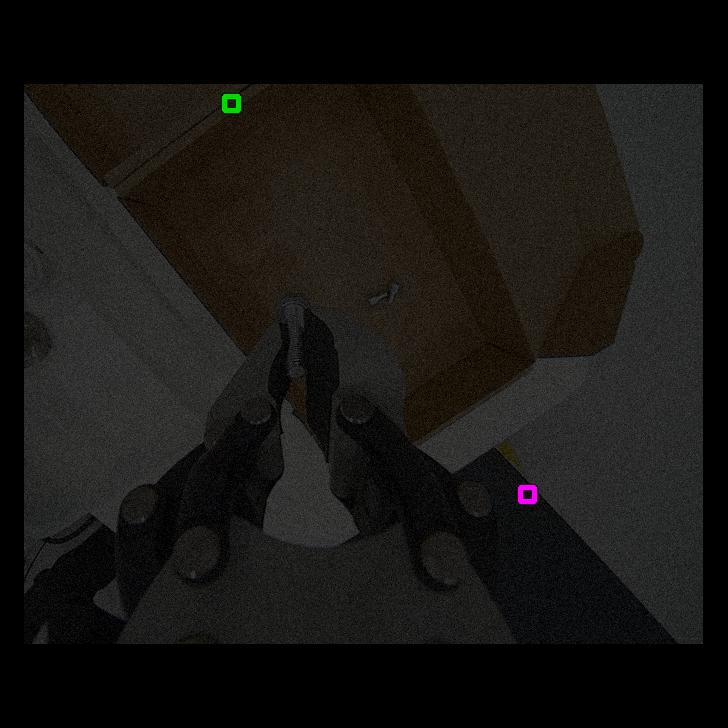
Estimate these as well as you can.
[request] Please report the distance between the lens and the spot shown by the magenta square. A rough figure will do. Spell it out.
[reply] forty inches
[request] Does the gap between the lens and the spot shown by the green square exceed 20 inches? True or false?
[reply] false
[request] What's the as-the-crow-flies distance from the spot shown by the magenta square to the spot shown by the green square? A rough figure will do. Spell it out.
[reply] forty-five inches
